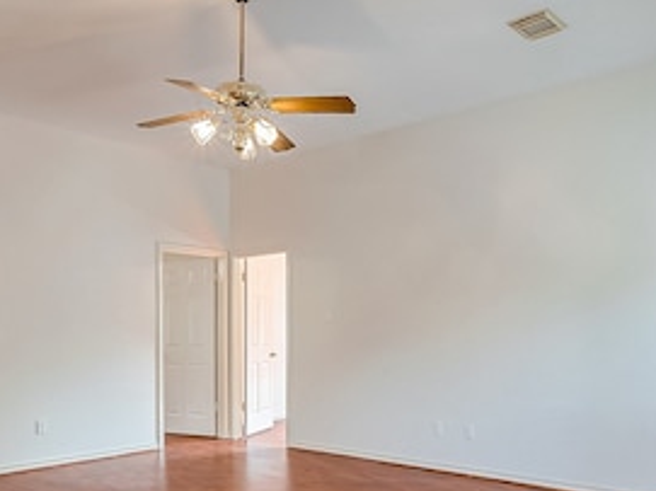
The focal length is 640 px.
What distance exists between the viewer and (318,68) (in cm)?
463

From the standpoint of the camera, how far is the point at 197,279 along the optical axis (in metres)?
7.35

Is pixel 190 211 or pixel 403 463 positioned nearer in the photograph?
pixel 403 463

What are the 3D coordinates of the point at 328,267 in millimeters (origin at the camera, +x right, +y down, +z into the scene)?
(5, 259, 6425)

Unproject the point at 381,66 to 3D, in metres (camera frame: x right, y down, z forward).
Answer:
(0.37, -1.19, 4.63)

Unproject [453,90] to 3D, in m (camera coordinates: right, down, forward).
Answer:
(0.97, -1.14, 5.10)

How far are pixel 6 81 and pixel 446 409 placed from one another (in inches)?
167

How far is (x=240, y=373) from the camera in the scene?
23.4 feet

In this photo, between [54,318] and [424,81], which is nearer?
[424,81]

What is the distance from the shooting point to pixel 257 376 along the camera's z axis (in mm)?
7699

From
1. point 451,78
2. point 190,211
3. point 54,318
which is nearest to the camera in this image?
point 451,78

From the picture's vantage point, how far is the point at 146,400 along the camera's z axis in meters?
6.37

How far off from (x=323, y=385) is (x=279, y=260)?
233 centimetres

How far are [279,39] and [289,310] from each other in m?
3.17

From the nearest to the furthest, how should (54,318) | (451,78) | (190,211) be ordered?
1. (451,78)
2. (54,318)
3. (190,211)

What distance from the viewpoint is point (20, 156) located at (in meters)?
5.75

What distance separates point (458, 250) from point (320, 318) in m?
1.68

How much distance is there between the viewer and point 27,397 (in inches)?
218

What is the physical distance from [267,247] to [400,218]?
171cm

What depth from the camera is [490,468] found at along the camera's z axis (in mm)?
5024

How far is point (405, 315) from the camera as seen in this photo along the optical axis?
18.9 feet

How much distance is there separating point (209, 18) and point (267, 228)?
3286 mm

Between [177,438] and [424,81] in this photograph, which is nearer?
[424,81]
